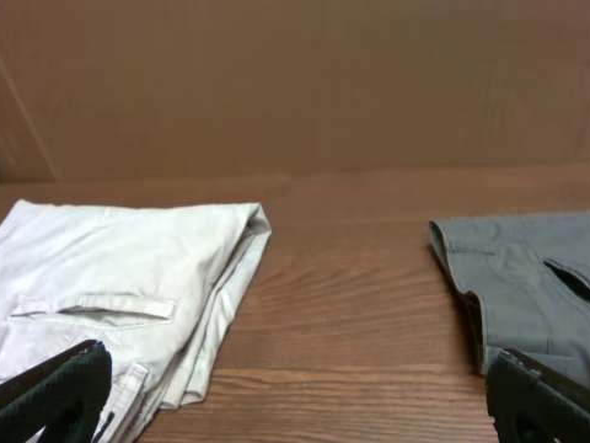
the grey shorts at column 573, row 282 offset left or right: 215 mm right.
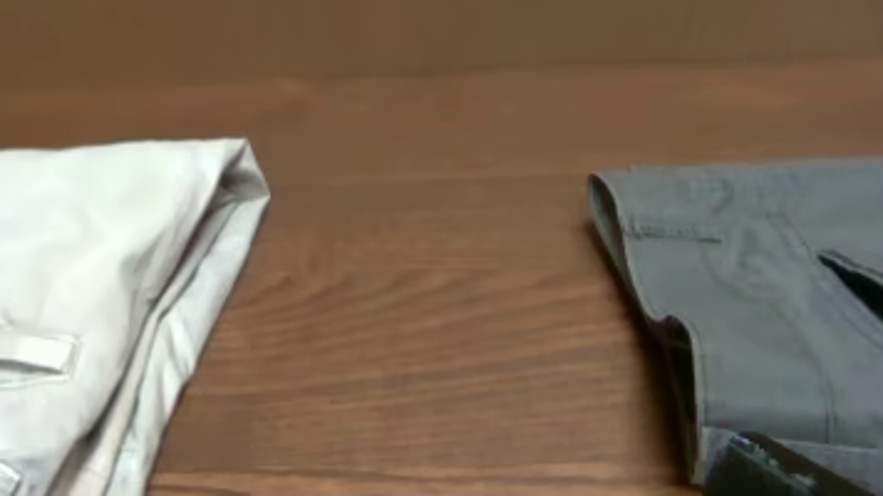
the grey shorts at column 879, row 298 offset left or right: 216 mm right.
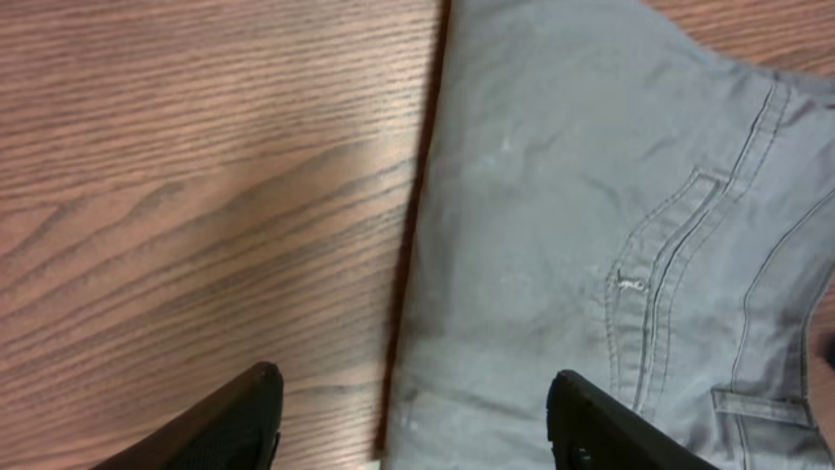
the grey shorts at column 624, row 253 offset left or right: 122 mm right.
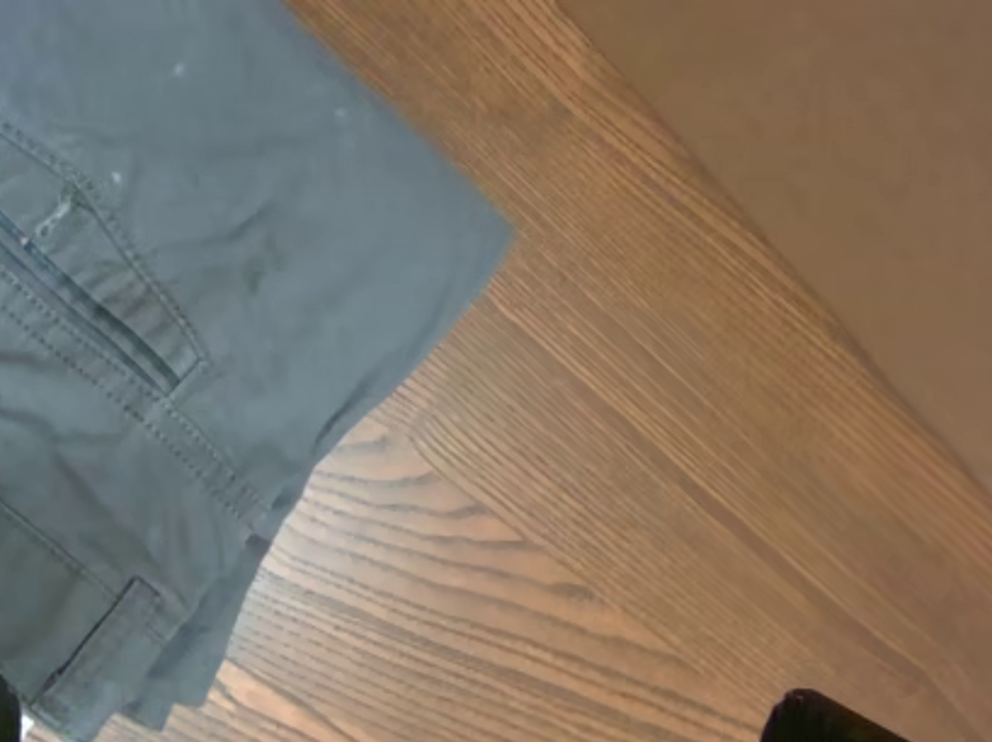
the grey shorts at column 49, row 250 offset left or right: 106 mm left.
